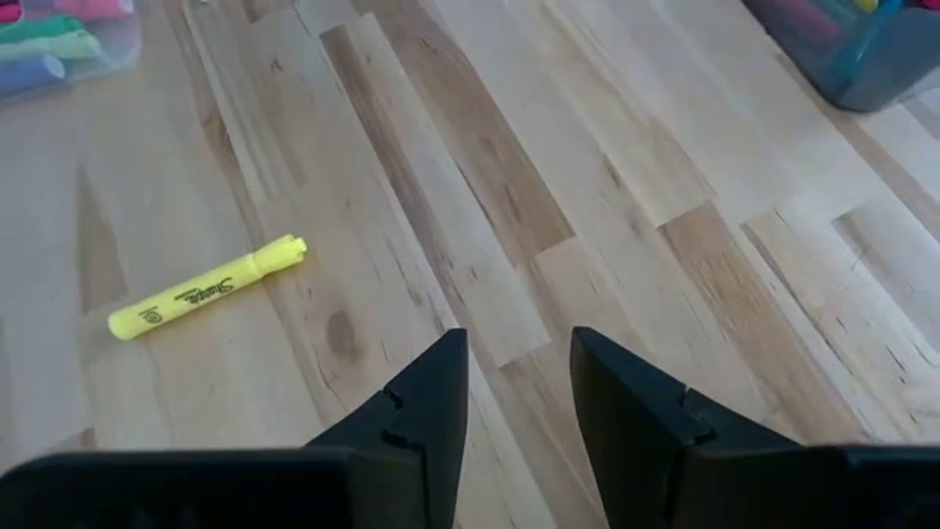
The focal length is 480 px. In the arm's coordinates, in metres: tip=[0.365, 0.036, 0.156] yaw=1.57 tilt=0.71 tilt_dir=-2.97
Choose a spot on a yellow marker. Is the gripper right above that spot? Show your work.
Yellow marker: at (141, 316)
Where the gripper would land: (542, 398)
Error right in the picture ≈ -0.233 m
Error up in the picture ≈ 0.045 m
Picture right, in the arm's axes = (cos(yaw), sin(yaw)) = (cos(1.57), sin(1.57)) = (0.001, 1.000)
Picture up, in the arm's axes = (-sin(yaw), cos(yaw)) = (-1.000, 0.001)
Move = error right * picture right + error up * picture up = -0.233 * (0.001, 1.000) + 0.045 * (-1.000, 0.001) = (-0.045, -0.233) m
Target = tip + move = (0.365, 0.036) + (-0.045, -0.233) = (0.320, -0.197) m
Length of the move = sqrt((-0.045)^2 + (-0.233)^2) = 0.237 m
Lined up (within 0.02 m)? 0.237 >= 0.02, so no
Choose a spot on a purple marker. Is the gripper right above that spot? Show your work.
Purple marker: at (31, 72)
Where the gripper would land: (542, 398)
Error right in the picture ≈ -0.366 m
Error up in the picture ≈ 0.232 m
Picture right, in the arm's axes = (cos(yaw), sin(yaw)) = (cos(1.57), sin(1.57)) = (0.001, 1.000)
Picture up, in the arm's axes = (-sin(yaw), cos(yaw)) = (-1.000, 0.001)
Move = error right * picture right + error up * picture up = -0.366 * (0.001, 1.000) + 0.232 * (-1.000, 0.001) = (-0.232, -0.366) m
Target = tip + move = (0.365, 0.036) + (-0.232, -0.366) = (0.133, -0.330) m
Length of the move = sqrt((-0.232)^2 + (-0.366)^2) = 0.433 m
Lined up (within 0.02 m)? 0.433 >= 0.02, so no
